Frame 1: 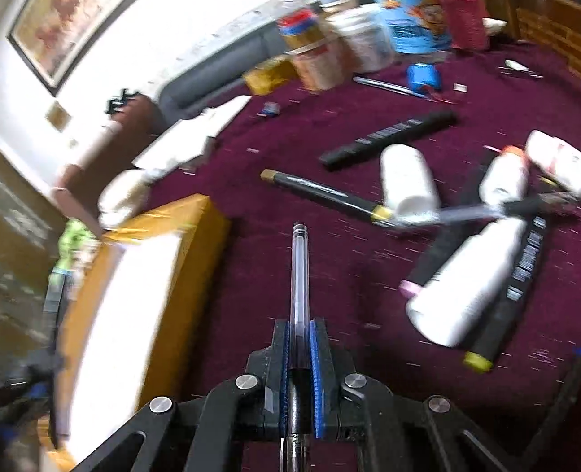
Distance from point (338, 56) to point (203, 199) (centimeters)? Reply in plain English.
approx 29.5cm
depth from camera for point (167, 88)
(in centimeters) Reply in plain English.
Around 142.1cm.
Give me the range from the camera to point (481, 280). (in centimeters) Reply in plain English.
Depth: 11.1cm.
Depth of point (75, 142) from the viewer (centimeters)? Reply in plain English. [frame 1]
The depth is 185.6cm.
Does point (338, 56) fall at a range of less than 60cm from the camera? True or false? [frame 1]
True.
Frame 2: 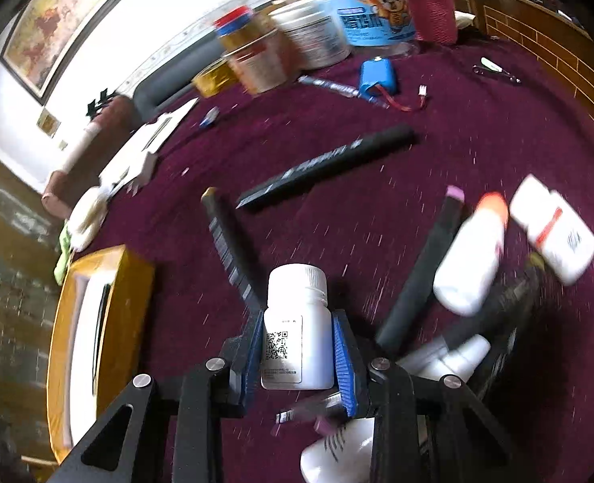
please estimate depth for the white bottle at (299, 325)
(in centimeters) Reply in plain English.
It's about 10.3cm away.
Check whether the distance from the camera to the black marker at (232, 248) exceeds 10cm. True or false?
True.
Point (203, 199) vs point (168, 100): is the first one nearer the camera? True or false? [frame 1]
True.
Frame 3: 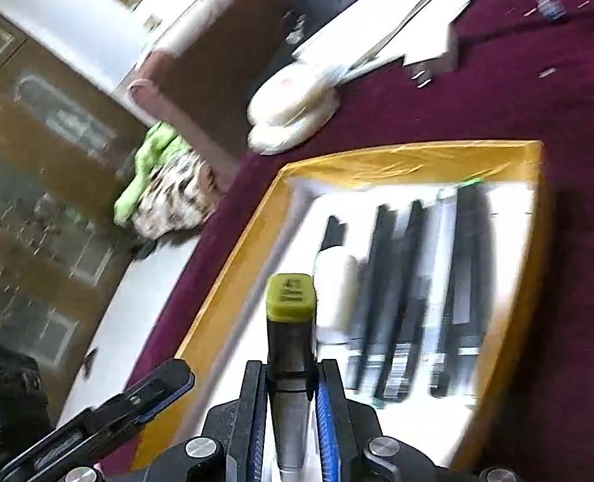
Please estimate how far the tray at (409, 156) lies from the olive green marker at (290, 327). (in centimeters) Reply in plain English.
It comes to 19.0cm.
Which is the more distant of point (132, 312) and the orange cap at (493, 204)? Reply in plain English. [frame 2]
That's point (132, 312).
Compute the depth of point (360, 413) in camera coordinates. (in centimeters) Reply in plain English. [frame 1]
Depth: 6.5cm.
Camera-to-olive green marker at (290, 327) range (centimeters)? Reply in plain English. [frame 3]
Approximately 10.1cm.
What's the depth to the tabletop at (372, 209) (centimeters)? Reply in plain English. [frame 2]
14.8cm, roughly.
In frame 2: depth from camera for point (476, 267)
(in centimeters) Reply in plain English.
I'd estimate 8.4cm.
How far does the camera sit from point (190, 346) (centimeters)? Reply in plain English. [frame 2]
I'd estimate 15.4cm.
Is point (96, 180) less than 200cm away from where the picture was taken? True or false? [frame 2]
True.
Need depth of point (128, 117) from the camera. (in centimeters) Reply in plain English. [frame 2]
That's 125.4cm.
